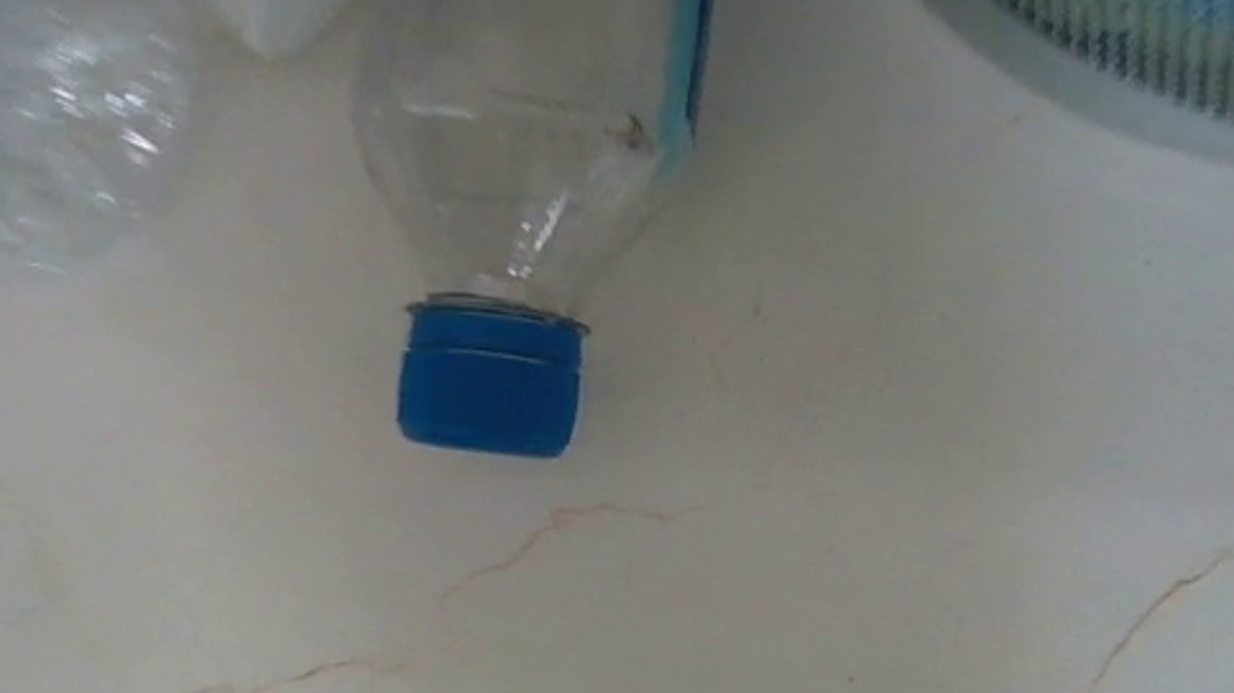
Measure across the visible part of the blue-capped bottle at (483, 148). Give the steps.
Real span ≈ 5.0 cm
Edges: (357, 131), (674, 175)
Span in pixels = sqrt((674 - 357)^2 + (175 - 131)^2) = 320 px
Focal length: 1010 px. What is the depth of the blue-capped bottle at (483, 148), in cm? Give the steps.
Distance from the camera = focal length * real span / span in pixels = 1010 * 5.0 / 320 = 15.8 cm
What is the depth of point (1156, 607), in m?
0.193
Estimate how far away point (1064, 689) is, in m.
0.194
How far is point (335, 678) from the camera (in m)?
0.203
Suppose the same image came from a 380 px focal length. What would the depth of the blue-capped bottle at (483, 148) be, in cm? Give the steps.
Distance from the camera = focal length * real span / span in pixels = 380 * 5.0 / 320 = 5.9 cm
